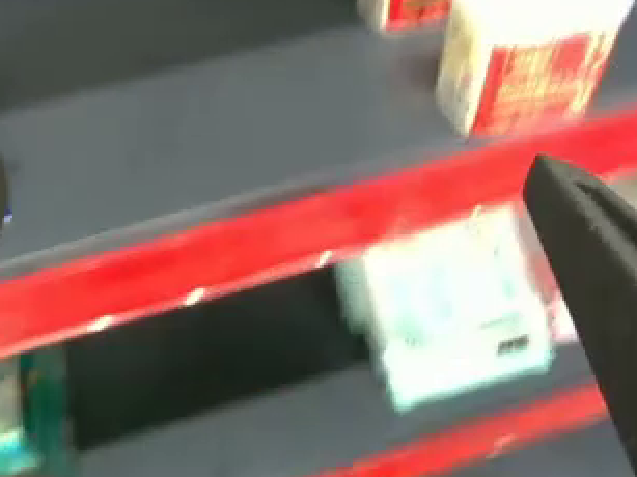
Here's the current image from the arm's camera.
### Camera distance of the surface at (79, 395)? I need it in inches. Round it.
28

### Camera-to-canisters at (532, 27) range? I need it in inches. Round it.
13

### Depth estimate for the surface at (297, 235), please. I need it in inches. Round it.
15

### When you look at this photo, can you tell me which of the two, the surface at (571, 278) or the surface at (476, 426), is positioned farther away from the camera that took it?
surface at (476, 426)

